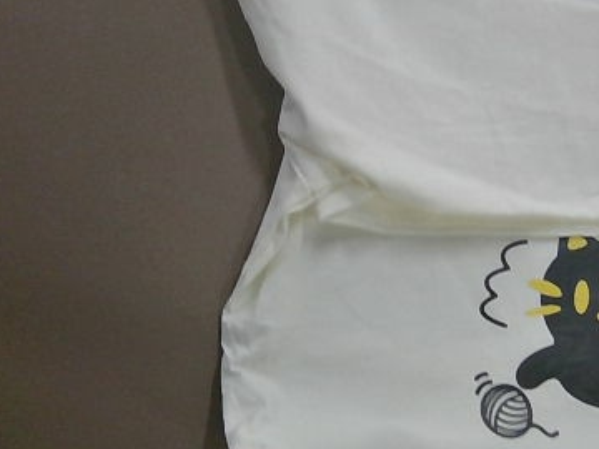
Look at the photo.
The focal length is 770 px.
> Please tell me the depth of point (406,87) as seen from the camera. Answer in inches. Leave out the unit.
17
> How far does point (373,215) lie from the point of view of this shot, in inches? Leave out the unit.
17
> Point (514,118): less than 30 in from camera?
Yes
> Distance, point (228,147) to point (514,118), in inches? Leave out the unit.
7
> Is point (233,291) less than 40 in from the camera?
Yes
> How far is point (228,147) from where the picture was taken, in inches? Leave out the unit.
17
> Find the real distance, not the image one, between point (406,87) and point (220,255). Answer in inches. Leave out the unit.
6
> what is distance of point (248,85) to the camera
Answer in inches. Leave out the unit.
17
